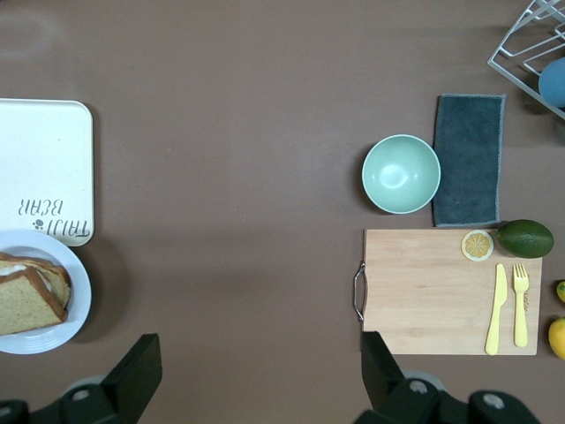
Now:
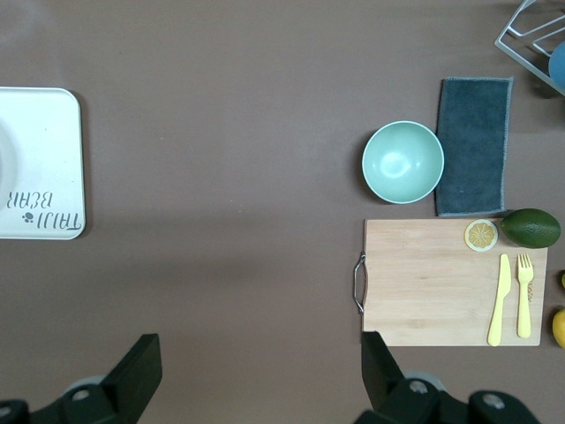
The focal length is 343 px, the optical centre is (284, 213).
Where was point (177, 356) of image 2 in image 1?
[180, 362]
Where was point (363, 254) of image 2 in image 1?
[363, 263]
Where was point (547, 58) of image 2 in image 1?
[537, 77]
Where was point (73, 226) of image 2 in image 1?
[82, 233]
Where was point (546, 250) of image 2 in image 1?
[540, 260]
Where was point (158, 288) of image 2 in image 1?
[162, 294]
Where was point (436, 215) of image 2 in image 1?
[433, 225]
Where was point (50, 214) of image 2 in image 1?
[60, 221]
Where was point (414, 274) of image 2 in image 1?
[413, 283]
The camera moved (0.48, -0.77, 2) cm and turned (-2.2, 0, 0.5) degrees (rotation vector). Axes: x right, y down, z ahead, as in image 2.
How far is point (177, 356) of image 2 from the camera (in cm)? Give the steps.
Match in image 1: (180, 362)
Lens distortion: small
Corrected for the turn = (180, 362) rotated by (2.2, 0, -0.5) degrees = (183, 347)
Parallax in y = 347 - 356 = -9 px, too small to triangulate
Depth by eye: about 64.1 cm
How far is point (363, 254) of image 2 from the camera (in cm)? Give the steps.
Match in image 1: (363, 263)
Lens distortion: small
Corrected for the turn = (363, 263) rotated by (2.2, 0, -0.5) degrees = (363, 249)
Parallax in y = 249 - 254 = -5 px, too small to triangulate
Depth by eye: about 61.2 cm
